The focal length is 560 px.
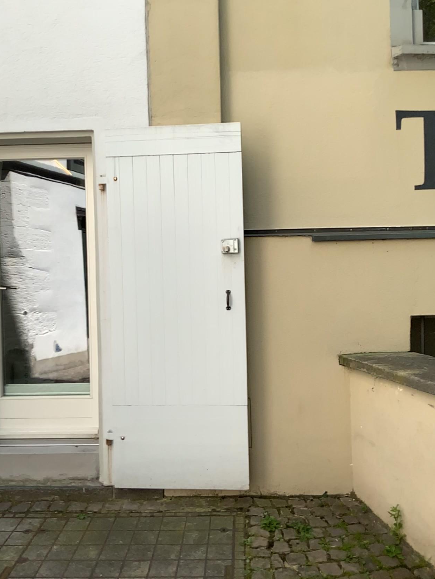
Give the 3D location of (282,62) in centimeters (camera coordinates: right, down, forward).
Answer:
(39, -137, 332)

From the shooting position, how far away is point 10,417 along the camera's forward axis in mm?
3510

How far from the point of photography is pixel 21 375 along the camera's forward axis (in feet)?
11.6

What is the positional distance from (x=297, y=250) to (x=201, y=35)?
1.36 m

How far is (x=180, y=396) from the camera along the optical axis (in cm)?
315

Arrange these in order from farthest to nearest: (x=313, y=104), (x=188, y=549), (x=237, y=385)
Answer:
(x=313, y=104)
(x=237, y=385)
(x=188, y=549)

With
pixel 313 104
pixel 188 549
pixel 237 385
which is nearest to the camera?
pixel 188 549

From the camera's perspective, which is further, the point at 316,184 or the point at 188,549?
the point at 316,184

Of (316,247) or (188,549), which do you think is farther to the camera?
(316,247)

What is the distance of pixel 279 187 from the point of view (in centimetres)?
335

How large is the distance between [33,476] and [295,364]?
170cm

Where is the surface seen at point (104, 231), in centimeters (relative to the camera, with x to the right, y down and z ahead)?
(-64, -33, 318)

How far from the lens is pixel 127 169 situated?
3.12 meters

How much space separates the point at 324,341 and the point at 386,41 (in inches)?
73.4

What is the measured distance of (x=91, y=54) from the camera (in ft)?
10.5

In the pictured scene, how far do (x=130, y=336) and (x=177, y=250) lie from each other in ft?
1.83

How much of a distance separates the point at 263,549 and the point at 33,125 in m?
2.61

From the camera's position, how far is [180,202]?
3.10m

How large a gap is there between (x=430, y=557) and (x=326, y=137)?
7.59 feet

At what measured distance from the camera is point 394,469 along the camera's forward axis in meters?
2.83

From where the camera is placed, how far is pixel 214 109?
3201mm

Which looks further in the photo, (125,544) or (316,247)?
(316,247)

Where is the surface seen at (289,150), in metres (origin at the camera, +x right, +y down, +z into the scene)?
(0.44, -0.84, 3.34)
